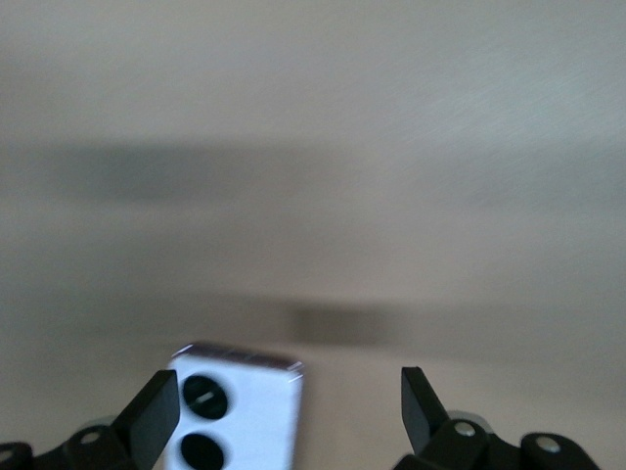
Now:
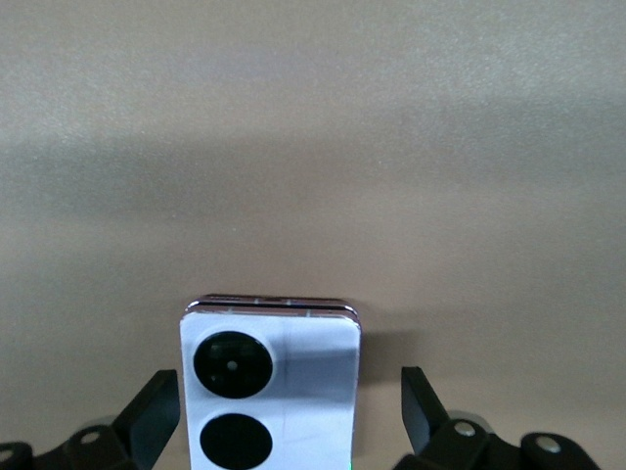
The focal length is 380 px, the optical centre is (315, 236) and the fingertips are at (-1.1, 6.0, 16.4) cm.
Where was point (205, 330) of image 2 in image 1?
[191, 368]
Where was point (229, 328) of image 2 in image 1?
[207, 370]
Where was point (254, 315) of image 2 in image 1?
[226, 363]
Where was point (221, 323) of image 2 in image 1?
[202, 366]
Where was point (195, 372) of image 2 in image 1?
[183, 394]
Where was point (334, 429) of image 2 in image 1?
[272, 451]
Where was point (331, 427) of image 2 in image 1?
[270, 449]
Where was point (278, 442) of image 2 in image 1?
[231, 458]
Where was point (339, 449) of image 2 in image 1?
[275, 467]
